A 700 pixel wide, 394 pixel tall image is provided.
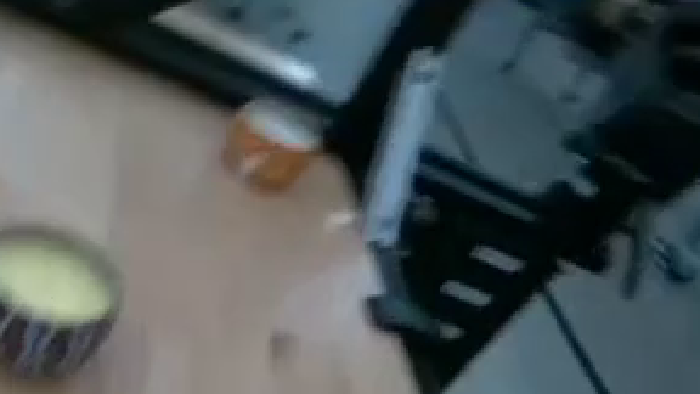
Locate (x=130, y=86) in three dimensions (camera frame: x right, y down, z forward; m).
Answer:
(-0.156, -0.078, 0.549)

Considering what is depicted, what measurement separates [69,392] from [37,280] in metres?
0.047

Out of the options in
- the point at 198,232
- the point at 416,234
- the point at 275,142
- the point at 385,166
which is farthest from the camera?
the point at 416,234

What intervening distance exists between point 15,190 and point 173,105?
0.196m

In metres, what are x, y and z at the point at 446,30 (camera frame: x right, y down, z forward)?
(0.066, -0.119, 0.614)

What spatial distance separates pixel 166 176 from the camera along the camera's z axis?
0.476 metres

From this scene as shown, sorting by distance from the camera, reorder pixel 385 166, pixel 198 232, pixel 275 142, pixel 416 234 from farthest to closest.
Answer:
pixel 416 234
pixel 385 166
pixel 275 142
pixel 198 232

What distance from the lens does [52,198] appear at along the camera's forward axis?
1.296ft

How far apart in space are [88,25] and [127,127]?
4.35 inches

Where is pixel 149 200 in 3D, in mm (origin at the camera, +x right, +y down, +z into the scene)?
(-116, 2, 444)

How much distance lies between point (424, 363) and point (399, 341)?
19 millimetres

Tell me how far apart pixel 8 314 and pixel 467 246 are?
49.6 cm

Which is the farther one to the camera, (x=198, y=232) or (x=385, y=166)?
(x=385, y=166)

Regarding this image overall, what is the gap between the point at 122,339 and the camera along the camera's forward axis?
0.338 m

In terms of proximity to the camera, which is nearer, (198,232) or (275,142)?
(198,232)

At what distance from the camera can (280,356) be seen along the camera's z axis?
0.393m

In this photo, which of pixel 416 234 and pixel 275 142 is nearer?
pixel 275 142

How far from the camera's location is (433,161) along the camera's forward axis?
0.698 m

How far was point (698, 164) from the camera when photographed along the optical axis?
0.647 metres

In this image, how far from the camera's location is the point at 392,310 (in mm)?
482

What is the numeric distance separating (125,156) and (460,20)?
27.4 cm

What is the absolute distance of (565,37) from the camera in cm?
442.4

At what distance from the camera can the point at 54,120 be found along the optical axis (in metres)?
0.457
